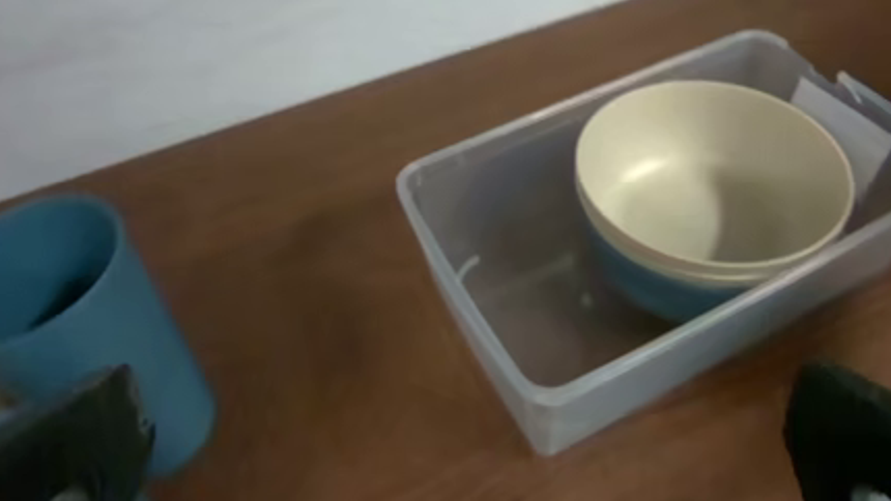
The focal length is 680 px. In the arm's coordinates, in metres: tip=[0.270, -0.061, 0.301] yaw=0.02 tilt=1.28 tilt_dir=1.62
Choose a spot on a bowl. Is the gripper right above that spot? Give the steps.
Bowl: at (715, 189)
Going straight down, the gripper lands: below the image
Gap right in the image ≈ 0.159 m
Gap up in the image ≈ 0.303 m
Image right, in the arm's axes = (cos(yaw), sin(yaw)) = (cos(0.02), sin(0.02)) = (1.000, 0.020)
Image up, in the arm's axes = (-sin(yaw), cos(yaw)) = (-0.020, 1.000)
Move = gap right × image right + gap up × image up = 0.159 × (1.000, 0.020) + 0.303 × (-0.020, 1.000) = (0.153, 0.306) m
Goal = tip + move = (0.270, -0.061) + (0.153, 0.306) = (0.423, 0.245) m
Distance to move = √(0.153² + 0.306²) = 0.342 m
Lined up (within 0.02 m)? 0.342 ≥ 0.02, so no
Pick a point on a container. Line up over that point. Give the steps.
Container: at (508, 301)
Going straight down, the gripper lands: below the image
Gap right in the image ≈ 0.002 m
Gap up in the image ≈ 0.234 m
Image right, in the arm's axes = (cos(yaw), sin(yaw)) = (cos(0.02), sin(0.02)) = (1.000, 0.020)
Image up, in the arm's axes = (-sin(yaw), cos(yaw)) = (-0.020, 1.000)
Move = gap right × image right + gap up × image up = 0.002 × (1.000, 0.020) + 0.234 × (-0.020, 1.000) = (-0.003, 0.234) m
Goal = tip + move = (0.270, -0.061) + (-0.003, 0.234) = (0.267, 0.173) m
Distance to move = √((-0.003)² + 0.234²) = 0.234 m
Lined up to begin with (within 0.02 m)? 0.234 ≥ 0.02, so no
